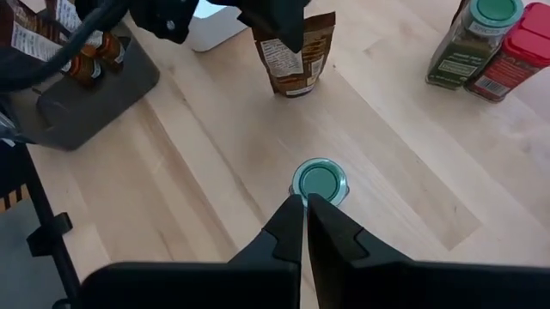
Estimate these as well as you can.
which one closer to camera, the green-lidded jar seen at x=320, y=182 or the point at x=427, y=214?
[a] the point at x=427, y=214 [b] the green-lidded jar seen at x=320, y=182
b
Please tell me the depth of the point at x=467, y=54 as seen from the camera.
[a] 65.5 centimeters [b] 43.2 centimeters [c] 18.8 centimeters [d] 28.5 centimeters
d
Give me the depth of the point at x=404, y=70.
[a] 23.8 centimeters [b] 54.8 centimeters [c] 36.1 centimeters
c
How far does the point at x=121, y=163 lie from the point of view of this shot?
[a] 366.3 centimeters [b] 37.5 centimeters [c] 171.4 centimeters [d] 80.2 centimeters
b
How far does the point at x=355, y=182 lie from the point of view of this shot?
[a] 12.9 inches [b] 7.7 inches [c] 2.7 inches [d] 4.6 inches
a
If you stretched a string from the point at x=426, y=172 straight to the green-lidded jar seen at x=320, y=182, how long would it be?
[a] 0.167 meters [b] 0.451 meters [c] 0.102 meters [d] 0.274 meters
a
